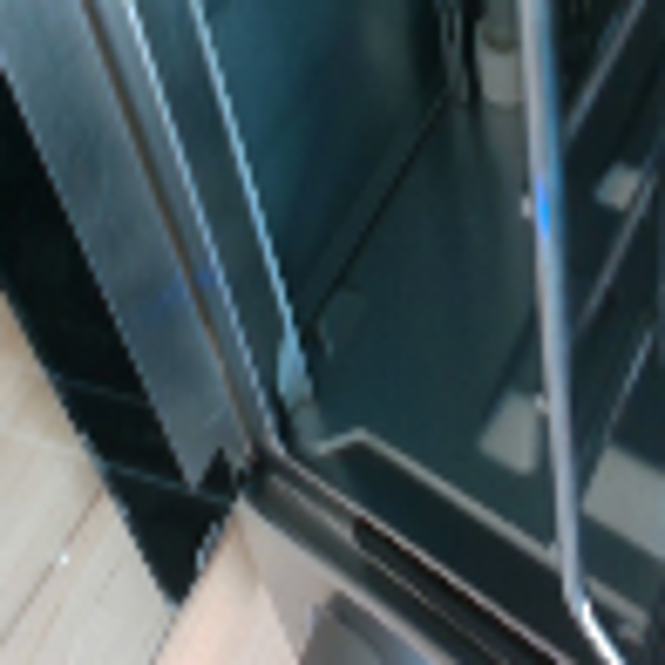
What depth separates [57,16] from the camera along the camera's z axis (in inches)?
4.85

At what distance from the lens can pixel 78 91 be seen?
0.422 feet

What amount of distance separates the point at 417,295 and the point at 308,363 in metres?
0.026

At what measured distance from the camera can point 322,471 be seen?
0.169m

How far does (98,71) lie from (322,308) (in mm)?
70

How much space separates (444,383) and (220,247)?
5.0 cm

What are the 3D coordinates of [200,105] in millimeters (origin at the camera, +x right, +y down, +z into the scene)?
(-22, -28, 140)

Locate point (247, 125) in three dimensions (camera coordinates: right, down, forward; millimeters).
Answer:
(-16, -30, 163)

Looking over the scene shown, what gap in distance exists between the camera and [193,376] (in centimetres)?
16.1

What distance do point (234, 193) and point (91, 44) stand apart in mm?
32

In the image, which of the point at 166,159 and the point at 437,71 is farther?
the point at 437,71

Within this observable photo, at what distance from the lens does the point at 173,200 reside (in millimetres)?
145

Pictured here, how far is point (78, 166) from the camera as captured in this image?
131mm

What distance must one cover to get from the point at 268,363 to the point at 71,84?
0.058 m

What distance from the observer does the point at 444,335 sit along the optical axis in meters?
0.174

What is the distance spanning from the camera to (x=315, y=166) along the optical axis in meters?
0.181

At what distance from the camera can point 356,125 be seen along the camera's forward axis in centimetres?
18.9

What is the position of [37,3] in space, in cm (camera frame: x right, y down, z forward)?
(-4.2, -3.5, 12.0)

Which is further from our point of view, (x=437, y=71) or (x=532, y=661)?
(x=437, y=71)
